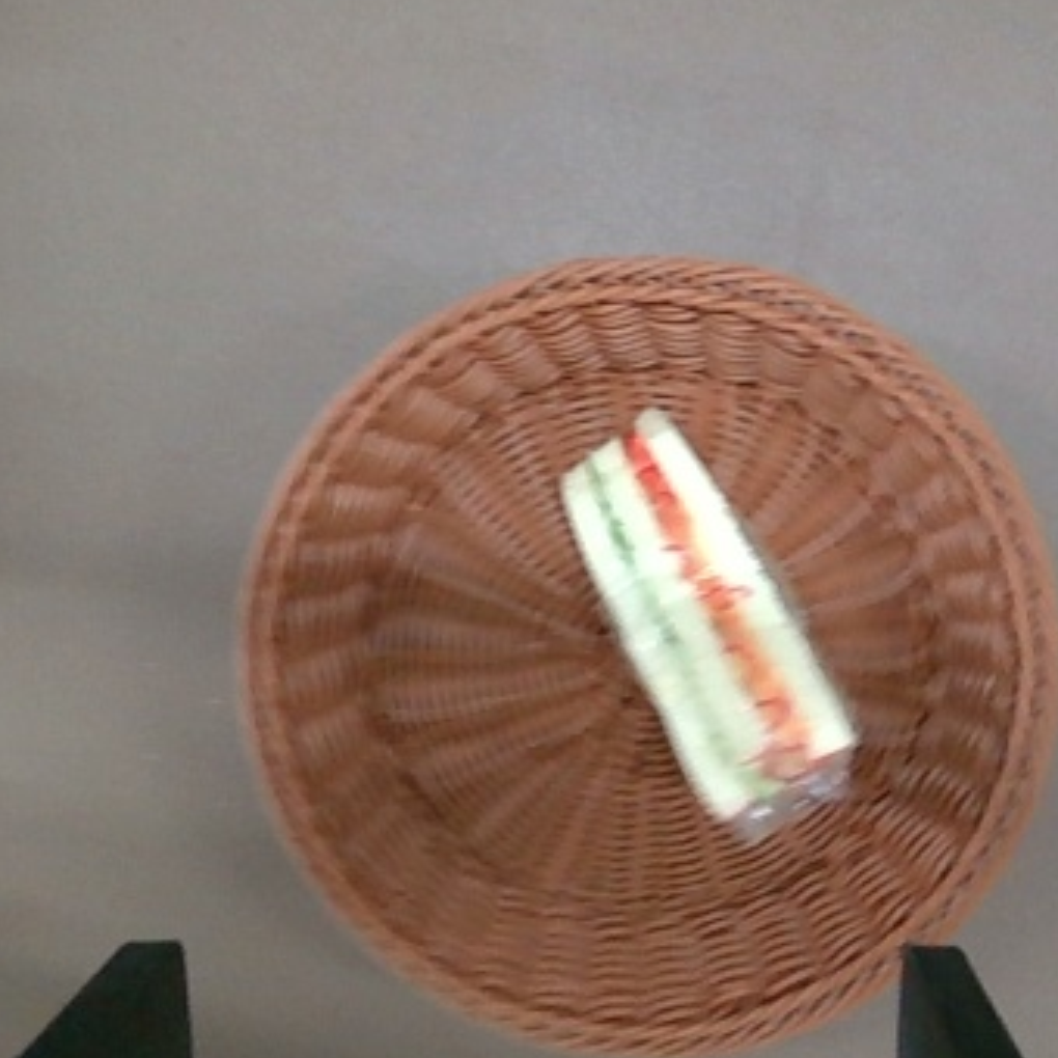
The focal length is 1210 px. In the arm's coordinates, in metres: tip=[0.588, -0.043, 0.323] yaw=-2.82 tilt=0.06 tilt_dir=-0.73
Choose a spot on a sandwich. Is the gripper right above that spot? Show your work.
Sandwich: pixel (704, 614)
Spot straight below the gripper: (621, 654)
Error right in the picture ≈ 0.027 m
Error up in the picture ≈ 0.014 m
Picture right, in the arm's axes = (cos(yaw), sin(yaw)) = (cos(-2.82), sin(-2.82)) = (-0.949, -0.316)
Picture up, in the arm's axes = (-sin(yaw), cos(yaw)) = (0.316, -0.949)
Move = error right × picture right + error up × picture up = 0.027 × (-0.949, -0.316) + 0.014 × (0.316, -0.949) = (-0.021, -0.022) m
Target = tip + move = (0.588, -0.043) + (-0.021, -0.022) = (0.567, -0.065) m
Distance to move = √((-0.021)² + (-0.022)²) = 0.030 m
Lined up (within 0.02 m)? 0.030 ≥ 0.02, so no
